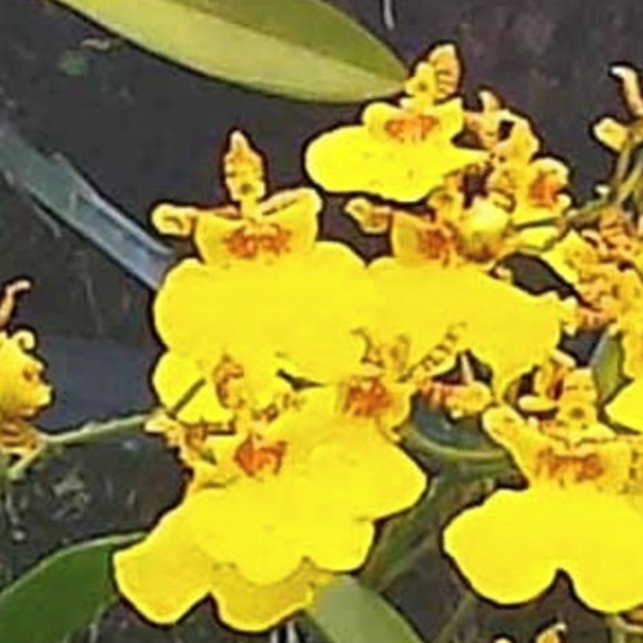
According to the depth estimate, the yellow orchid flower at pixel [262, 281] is 28.5 in from the camera.
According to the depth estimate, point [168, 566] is 28.2 in from the camera.
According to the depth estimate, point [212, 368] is 28.4 in from the camera.
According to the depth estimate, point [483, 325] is 28.8 in from the camera.
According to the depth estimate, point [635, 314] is 29.1 in from the camera.
